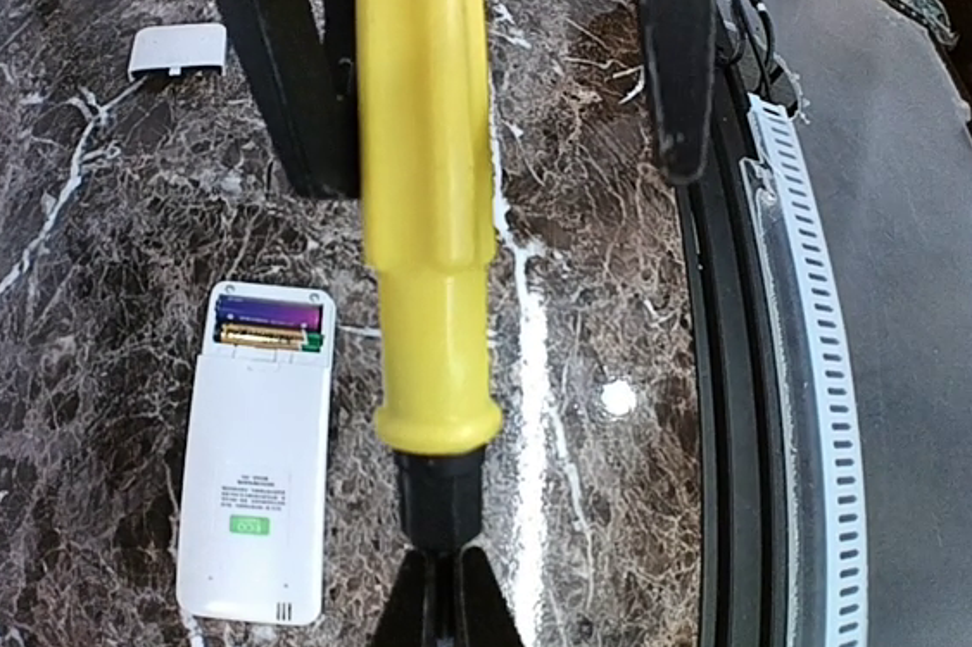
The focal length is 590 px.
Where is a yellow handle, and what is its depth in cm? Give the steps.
Pixel: (422, 64)
Endpoints: (363, 175), (491, 170)
Apparent size = sqrt((491 - 363)^2 + (175 - 170)^2) = 128 px
Actual size ≈ 1.7 cm
Depth = focal length * actual size / apparent size = 590 * 1.7 / 128 = 7.8 cm
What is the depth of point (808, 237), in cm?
34.3
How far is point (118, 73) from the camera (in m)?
0.291
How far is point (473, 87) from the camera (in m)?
0.077
